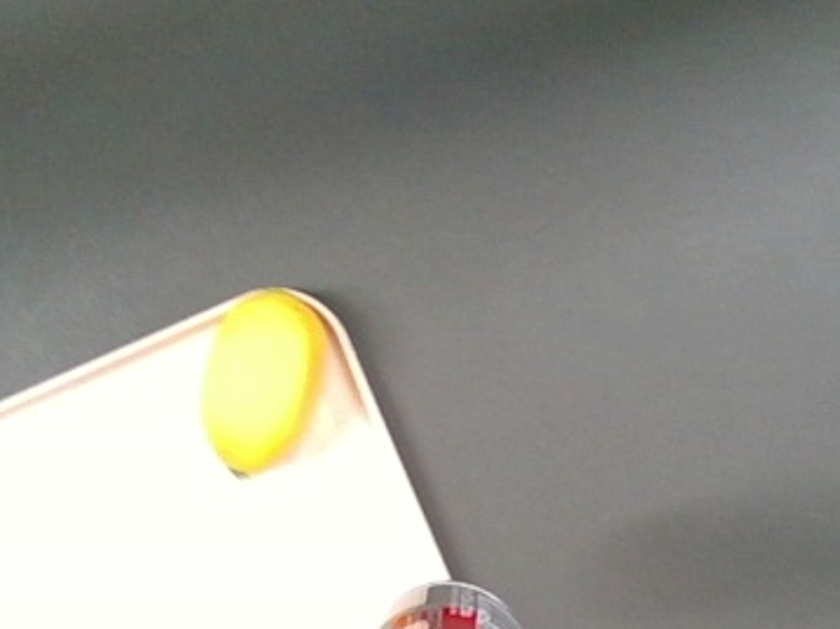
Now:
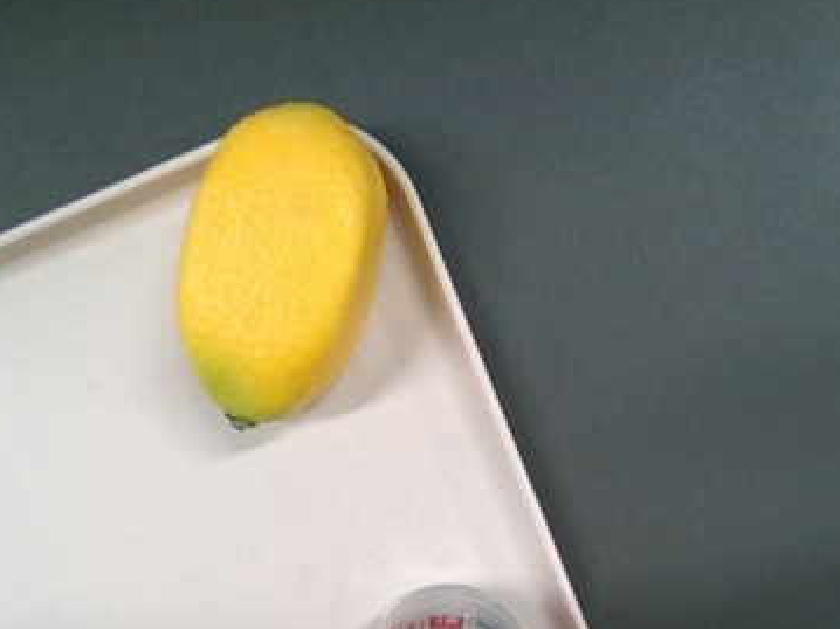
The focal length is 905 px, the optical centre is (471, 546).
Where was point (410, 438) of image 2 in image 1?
[346, 480]
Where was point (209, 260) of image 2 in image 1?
[216, 386]
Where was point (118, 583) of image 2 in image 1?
[164, 570]
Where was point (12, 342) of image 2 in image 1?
[100, 421]
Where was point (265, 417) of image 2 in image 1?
[252, 471]
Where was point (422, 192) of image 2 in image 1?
[351, 328]
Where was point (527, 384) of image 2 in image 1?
[419, 446]
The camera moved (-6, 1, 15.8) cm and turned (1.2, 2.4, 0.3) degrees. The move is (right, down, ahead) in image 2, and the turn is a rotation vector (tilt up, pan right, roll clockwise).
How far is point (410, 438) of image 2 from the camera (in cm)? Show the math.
Same point in image 1: (346, 480)
Lens distortion: small
With the camera's turn undone = (346, 480) rotated by (-1.2, -2.4, -0.3) degrees = (307, 499)
Parallax in x = 307 - 410 = -103 px
Pixels from centre = 307 - 471 = -164 px
Depth = (focal length * move right - pixels from centre * move ahead) / parallax = (905 * (-6) - (-164) * 15.8) / (-103) = (-5430 - (-2591.2)) / (-103) = -2838.8 / (-103) = 27.6 cm
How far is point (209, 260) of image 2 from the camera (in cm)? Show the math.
Same point in image 1: (216, 386)
Lens distortion: small
With the camera's turn undone = (216, 386) rotated by (-1.2, -2.4, -0.3) degrees = (175, 405)
Parallax in y = 405 - 260 = 145 px
Pixels from centre = 405 - 546 = -141 px
Depth = (focal length * move down - pixels from centre * move ahead) / parallax = (905 * 1 - (-141) * 15.8) / 145 = (905 - (-2227.8)) / 145 = 3132.8 / 145 = 21.6 cm
